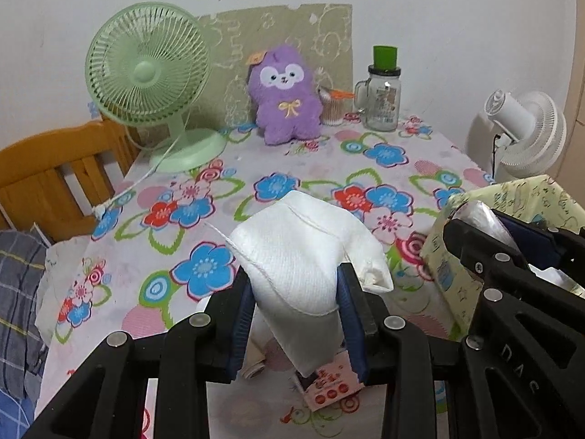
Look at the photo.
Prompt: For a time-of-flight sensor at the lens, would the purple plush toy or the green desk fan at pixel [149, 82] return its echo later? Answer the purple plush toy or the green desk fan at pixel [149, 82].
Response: the purple plush toy

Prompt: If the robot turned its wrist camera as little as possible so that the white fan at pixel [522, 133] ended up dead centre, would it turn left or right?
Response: right

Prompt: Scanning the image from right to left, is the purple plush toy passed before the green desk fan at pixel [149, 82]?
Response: yes

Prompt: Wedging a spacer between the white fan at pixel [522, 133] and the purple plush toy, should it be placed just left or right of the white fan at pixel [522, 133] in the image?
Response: left

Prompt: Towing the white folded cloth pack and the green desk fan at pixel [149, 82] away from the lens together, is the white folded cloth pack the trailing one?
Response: yes

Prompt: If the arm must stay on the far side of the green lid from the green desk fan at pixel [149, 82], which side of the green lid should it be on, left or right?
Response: right

